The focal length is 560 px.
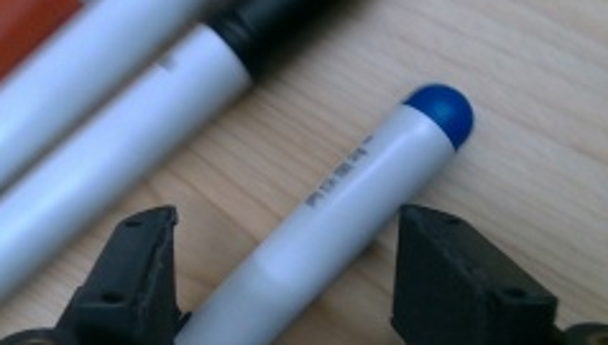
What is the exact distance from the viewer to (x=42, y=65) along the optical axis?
106 mm

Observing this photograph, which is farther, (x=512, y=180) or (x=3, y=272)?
(x=512, y=180)

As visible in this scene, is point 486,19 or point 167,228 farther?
point 486,19

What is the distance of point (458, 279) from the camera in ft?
0.243

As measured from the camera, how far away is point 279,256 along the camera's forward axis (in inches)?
4.10

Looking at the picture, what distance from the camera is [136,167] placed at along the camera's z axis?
0.347ft

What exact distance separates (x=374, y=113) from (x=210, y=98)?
0.036 m

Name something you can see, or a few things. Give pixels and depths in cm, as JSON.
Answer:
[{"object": "blue pen", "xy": [320, 215], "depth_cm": 10.6}, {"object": "black pen", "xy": [136, 146], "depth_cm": 10.5}, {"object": "purple pen", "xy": [6, 159], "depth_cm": 10.4}]

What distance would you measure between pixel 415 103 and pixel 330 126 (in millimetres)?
18

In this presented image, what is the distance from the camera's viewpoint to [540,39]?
0.415ft

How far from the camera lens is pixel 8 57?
4.22 inches

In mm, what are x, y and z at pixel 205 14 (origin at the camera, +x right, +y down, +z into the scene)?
(-21, -33, 116)

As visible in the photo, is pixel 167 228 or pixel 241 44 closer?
pixel 167 228

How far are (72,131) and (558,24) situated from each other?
0.344 ft

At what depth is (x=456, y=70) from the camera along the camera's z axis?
0.124 metres

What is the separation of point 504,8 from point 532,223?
46 mm

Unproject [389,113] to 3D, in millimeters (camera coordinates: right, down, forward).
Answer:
(18, -12, 122)

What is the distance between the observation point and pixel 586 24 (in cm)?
12.8
